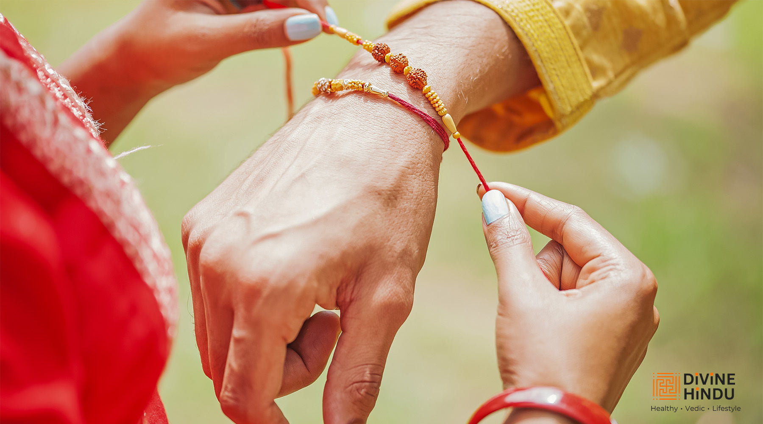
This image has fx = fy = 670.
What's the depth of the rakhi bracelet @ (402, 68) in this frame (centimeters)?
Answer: 26.8 cm
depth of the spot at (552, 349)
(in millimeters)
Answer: 212 mm
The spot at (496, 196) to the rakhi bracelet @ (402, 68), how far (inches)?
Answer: 2.5 in
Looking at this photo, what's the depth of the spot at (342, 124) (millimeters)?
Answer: 257 mm
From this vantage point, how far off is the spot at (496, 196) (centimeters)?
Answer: 25.3 cm
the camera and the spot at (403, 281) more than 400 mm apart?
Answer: no
